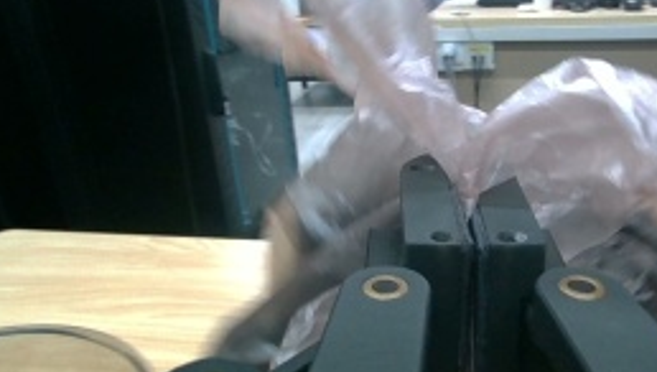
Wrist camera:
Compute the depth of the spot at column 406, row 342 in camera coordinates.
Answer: 0.06 meters
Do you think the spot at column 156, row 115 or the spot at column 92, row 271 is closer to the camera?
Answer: the spot at column 92, row 271
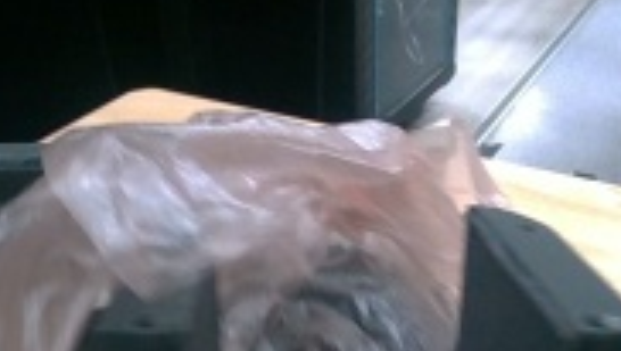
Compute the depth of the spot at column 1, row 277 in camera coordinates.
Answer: 0.09 meters
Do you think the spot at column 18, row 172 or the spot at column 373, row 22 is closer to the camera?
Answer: the spot at column 18, row 172
